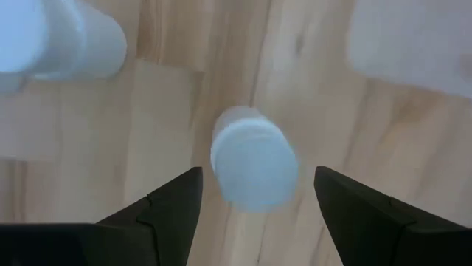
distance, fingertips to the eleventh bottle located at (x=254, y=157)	16 mm
